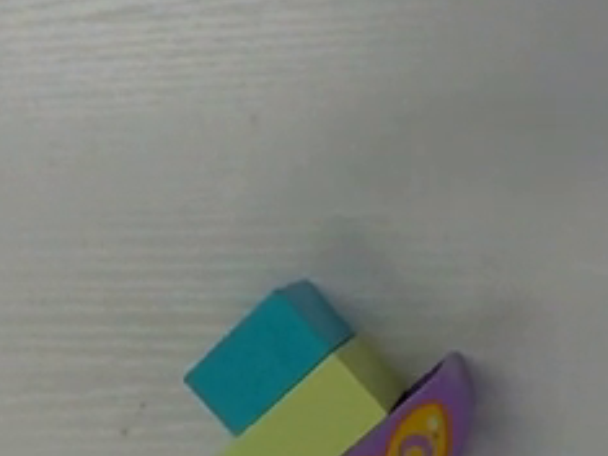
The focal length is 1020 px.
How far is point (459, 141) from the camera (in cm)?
24.4
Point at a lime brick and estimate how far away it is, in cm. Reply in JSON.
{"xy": [298, 431], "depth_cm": 23.4}
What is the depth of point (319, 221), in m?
0.257
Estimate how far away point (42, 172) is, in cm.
27.6
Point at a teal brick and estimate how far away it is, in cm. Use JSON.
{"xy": [272, 353], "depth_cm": 23.3}
